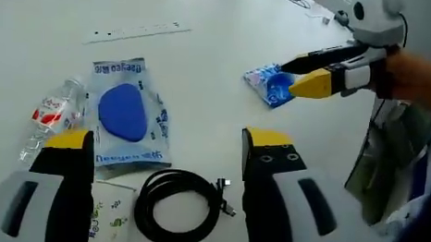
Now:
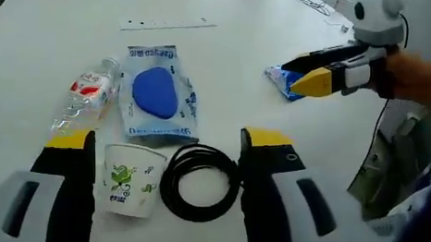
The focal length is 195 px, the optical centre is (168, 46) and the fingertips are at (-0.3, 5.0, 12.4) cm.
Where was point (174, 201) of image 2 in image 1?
[151, 229]
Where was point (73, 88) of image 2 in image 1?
[34, 116]
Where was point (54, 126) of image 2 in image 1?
[18, 158]
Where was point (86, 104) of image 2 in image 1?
[47, 134]
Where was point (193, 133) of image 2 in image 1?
[165, 156]
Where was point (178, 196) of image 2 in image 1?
[154, 223]
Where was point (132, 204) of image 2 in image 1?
[103, 239]
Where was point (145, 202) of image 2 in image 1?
[117, 236]
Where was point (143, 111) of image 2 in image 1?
[111, 134]
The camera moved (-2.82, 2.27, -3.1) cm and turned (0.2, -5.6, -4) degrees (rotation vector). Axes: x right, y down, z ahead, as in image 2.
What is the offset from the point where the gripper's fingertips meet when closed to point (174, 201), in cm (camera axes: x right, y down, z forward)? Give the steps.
Same point in image 1: (151, 229)
Lens distortion: too large to triangulate
Estimated depth ≈ 18.4 cm
Right of the camera ≈ 0.8 cm
Down from the camera ≈ 19.2 cm
From the fingertips = (right, down, depth) - fingertips = (0.8, 19.2, 18.4) - (-0.3, 5.0, 12.4) = (1.1, 14.2, 6.0) cm
Would the fingertips close on that exact spot? no
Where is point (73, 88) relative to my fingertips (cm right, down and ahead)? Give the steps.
Same point in image 1: (34, 116)
Lens distortion: too large to triangulate
Estimated depth ≈ 24.9 cm
Right of the camera ≈ -13.4 cm
Down from the camera ≈ 6.0 cm
From the fingertips = (right, down, depth) - fingertips = (-13.4, 6.0, 24.9) - (-0.3, 5.0, 12.4) = (-13.1, 1.0, 12.5) cm
Would the fingertips close on that exact spot? no
